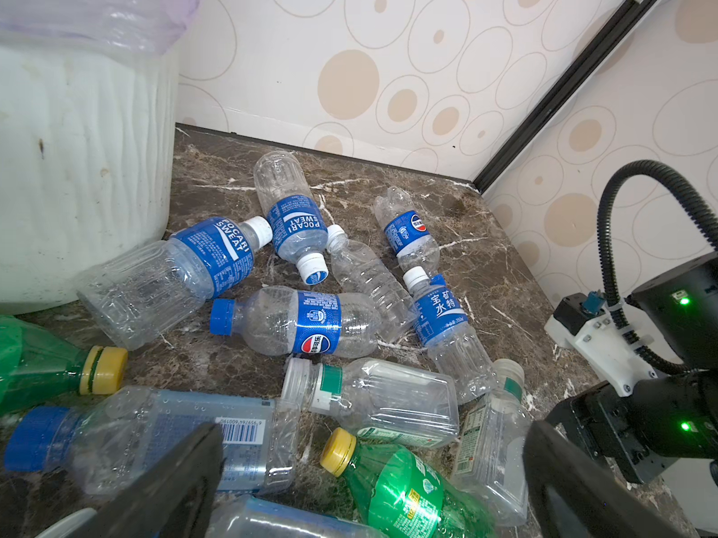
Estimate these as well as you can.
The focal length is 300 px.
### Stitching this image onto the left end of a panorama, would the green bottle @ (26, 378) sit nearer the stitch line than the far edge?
no

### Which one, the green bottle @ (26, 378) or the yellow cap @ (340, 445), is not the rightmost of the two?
the green bottle

